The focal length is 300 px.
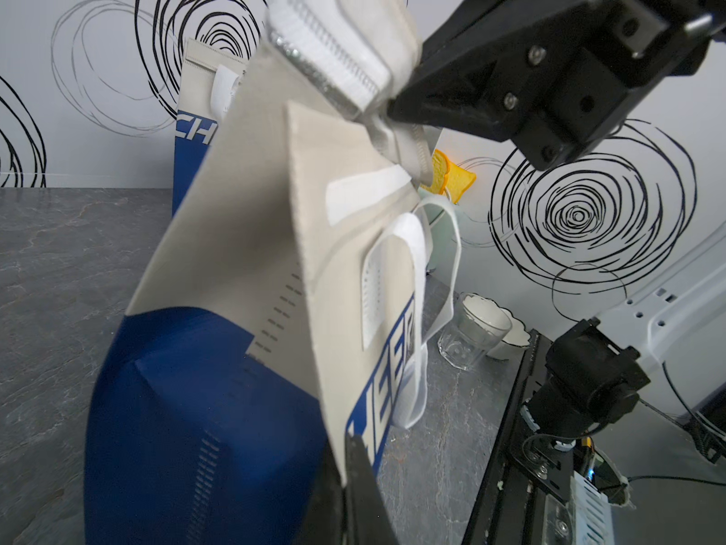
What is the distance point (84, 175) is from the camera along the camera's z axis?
0.514 meters

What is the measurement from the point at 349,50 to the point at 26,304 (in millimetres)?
399

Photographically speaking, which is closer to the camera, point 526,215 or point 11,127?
point 11,127

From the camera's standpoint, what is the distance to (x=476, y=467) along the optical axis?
352 millimetres

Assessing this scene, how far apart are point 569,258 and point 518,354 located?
0.246m

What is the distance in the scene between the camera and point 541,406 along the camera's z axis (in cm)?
42.2

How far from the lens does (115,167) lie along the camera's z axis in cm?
54.7

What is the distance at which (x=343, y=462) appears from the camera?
7.5 cm

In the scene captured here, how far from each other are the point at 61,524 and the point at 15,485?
0.138ft

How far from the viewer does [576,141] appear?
0.159m

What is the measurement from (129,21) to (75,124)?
0.183 metres

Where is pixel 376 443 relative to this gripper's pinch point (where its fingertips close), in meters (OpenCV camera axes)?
(0.011, 0.005, 0.013)

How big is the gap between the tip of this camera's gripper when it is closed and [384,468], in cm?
24.8

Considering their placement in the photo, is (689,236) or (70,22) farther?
(689,236)

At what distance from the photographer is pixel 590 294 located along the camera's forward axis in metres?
0.654

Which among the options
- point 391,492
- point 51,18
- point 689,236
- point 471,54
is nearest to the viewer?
point 471,54

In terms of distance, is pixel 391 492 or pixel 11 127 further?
pixel 11 127

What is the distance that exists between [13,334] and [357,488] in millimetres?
374

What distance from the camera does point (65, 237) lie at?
378mm

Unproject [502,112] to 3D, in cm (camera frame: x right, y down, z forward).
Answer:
(7.0, -7.6, 16.1)

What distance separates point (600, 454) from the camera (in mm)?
449

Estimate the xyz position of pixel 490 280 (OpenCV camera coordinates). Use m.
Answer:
(0.298, 0.019, 0.744)

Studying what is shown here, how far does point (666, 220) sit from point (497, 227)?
268mm

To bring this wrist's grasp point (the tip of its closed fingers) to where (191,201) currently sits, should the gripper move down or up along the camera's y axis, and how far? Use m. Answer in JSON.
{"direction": "up", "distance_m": 0.070}

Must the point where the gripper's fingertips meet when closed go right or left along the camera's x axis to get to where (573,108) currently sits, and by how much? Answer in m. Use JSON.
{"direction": "right", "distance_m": 0.107}

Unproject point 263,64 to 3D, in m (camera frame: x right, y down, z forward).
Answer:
(-0.026, -0.050, 0.077)

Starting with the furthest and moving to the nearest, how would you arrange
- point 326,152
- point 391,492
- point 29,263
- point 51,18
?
point 51,18 → point 29,263 → point 391,492 → point 326,152
